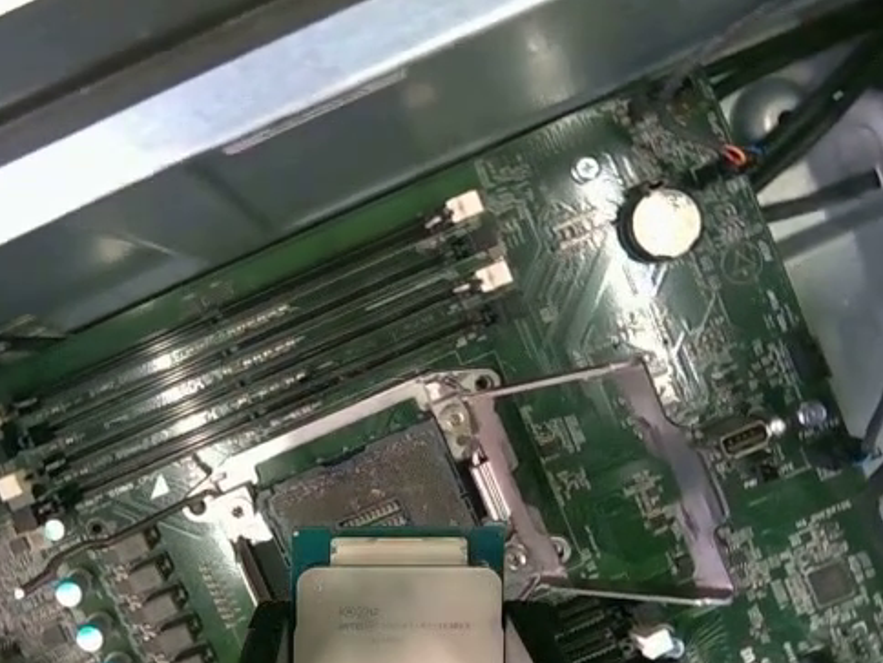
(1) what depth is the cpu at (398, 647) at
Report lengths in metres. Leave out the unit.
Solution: 0.15
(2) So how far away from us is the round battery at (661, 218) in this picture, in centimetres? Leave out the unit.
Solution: 21
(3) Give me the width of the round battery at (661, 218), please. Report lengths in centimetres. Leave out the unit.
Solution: 2
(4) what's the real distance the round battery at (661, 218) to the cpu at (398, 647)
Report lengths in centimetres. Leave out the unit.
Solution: 14
